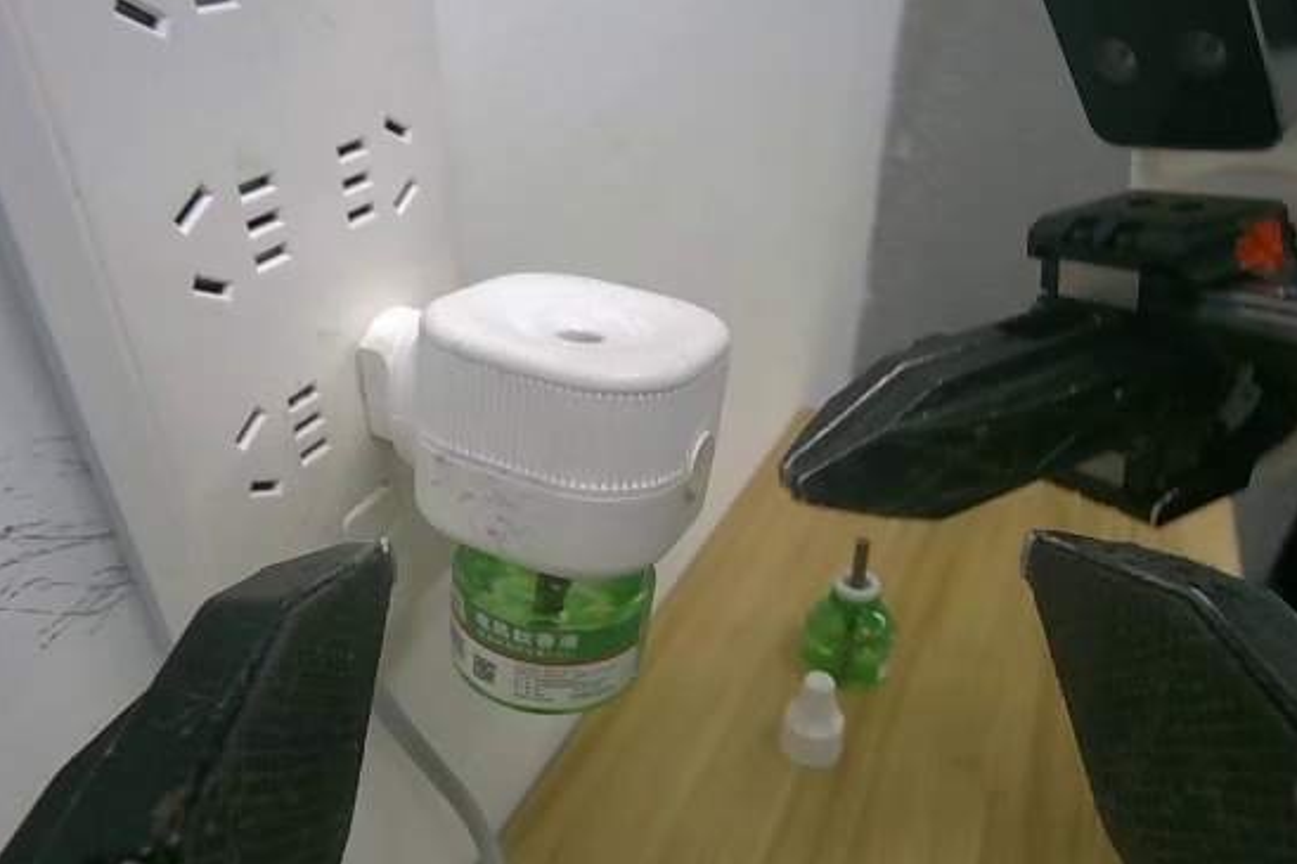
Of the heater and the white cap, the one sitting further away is the white cap.
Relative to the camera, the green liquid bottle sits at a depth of 186mm.
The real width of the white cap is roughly 27mm.
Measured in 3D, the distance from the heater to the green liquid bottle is 50mm.
